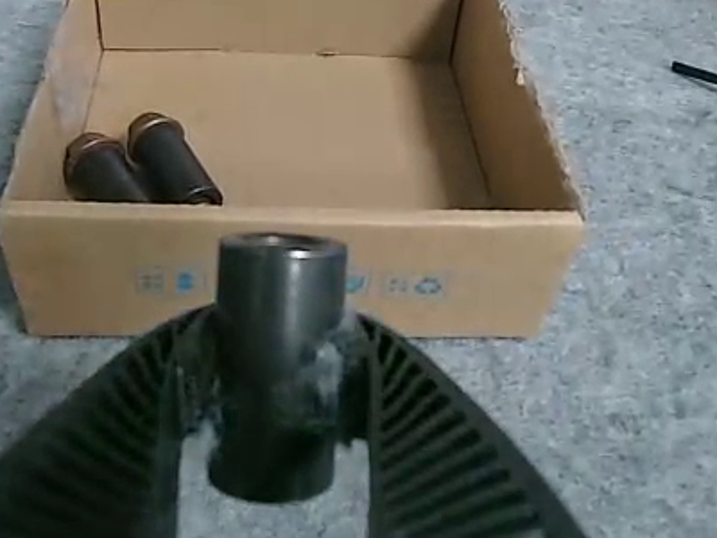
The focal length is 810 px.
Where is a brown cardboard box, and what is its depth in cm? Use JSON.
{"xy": [343, 83], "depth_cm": 33.1}
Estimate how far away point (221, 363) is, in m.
0.12
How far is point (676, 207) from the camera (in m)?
0.29
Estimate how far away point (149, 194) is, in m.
0.26
